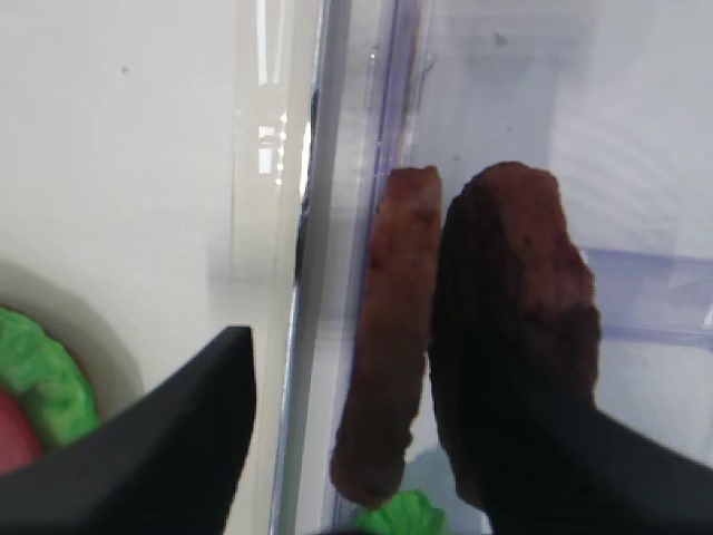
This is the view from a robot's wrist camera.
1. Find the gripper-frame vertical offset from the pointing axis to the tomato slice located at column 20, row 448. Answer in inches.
Down by 2.0 inches
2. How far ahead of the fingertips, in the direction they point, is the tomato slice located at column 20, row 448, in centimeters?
About 3.1 centimeters
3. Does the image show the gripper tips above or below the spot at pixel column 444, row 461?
Above
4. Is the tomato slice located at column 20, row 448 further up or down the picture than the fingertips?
Down
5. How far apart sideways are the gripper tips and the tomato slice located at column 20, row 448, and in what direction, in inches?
Left by 4.1 inches
